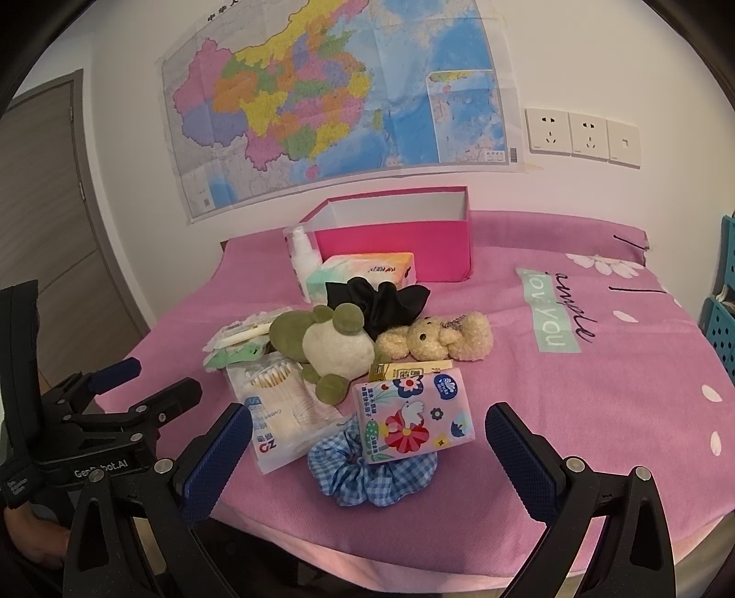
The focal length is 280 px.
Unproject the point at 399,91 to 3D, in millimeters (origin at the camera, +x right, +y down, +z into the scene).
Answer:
(57, -435, 398)

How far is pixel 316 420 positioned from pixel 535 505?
7.83 inches

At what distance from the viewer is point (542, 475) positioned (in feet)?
0.201

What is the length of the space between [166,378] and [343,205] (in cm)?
45.7

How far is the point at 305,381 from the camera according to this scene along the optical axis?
0.279 metres

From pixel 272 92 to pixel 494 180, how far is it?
52.0cm

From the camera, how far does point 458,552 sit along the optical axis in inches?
4.90

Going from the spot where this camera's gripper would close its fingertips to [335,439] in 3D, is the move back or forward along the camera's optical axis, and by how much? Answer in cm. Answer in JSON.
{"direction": "forward", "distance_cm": 6.8}

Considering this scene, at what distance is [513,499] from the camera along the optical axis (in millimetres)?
145

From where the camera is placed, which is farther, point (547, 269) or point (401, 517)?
point (547, 269)

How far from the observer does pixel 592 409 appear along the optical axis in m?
0.178

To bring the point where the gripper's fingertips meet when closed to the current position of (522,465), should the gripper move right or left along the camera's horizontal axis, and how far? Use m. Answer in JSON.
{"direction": "right", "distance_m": 0.049}

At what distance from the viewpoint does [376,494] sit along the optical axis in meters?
0.162

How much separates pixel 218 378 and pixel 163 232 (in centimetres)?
90.3

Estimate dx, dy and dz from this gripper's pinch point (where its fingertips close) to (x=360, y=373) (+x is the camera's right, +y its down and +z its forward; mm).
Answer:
(-10, 10, 131)

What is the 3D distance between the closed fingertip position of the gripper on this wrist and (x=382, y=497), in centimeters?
8.6

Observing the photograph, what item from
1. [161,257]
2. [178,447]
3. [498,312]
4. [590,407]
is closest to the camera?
[590,407]

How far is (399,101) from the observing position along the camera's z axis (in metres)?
0.411

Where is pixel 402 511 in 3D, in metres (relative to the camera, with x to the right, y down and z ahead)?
(0.022, 0.126, 0.159)

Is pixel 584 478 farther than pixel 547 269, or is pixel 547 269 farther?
pixel 547 269

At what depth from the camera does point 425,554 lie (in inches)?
5.05

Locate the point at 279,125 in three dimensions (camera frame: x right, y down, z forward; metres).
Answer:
(-0.203, -0.446, 0.502)

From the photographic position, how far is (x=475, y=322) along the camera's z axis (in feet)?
0.727

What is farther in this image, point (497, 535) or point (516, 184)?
point (516, 184)

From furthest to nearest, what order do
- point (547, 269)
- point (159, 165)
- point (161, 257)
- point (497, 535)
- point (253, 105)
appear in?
point (161, 257), point (159, 165), point (253, 105), point (547, 269), point (497, 535)

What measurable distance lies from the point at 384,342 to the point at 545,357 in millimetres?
167
